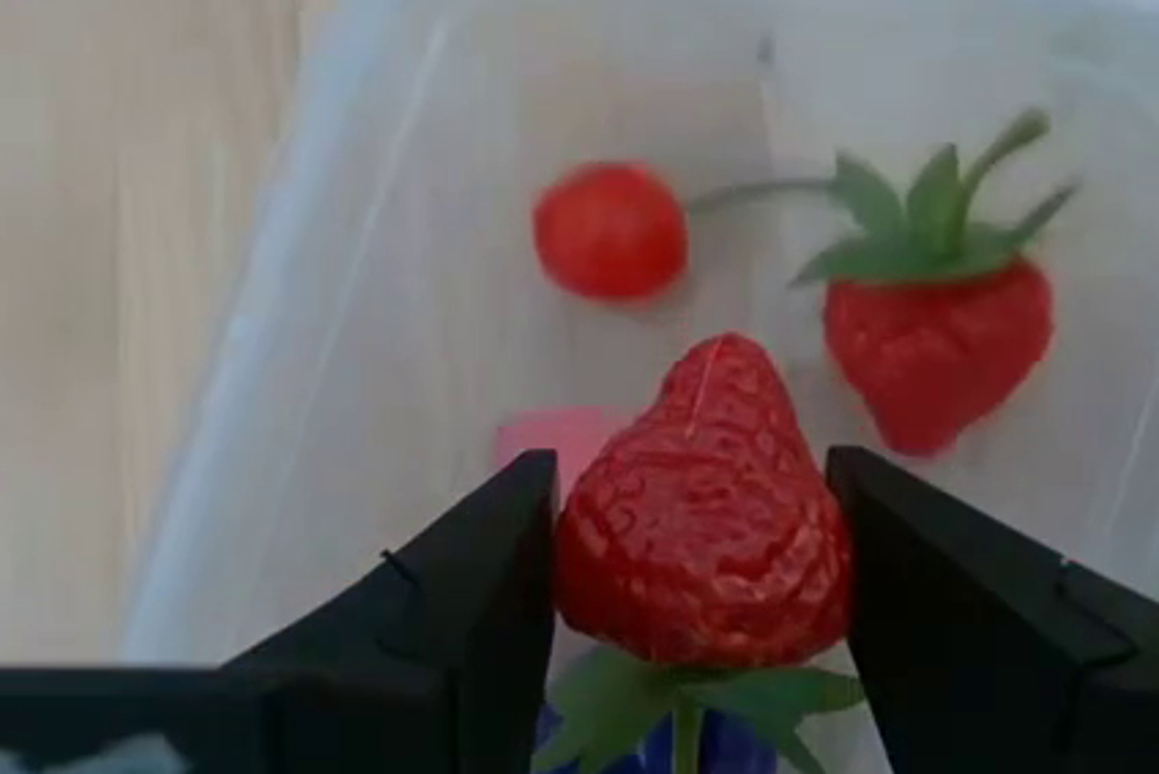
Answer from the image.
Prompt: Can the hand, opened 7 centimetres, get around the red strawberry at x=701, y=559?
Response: Yes.

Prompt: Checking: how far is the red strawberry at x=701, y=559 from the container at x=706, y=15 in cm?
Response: 11.4 centimetres.

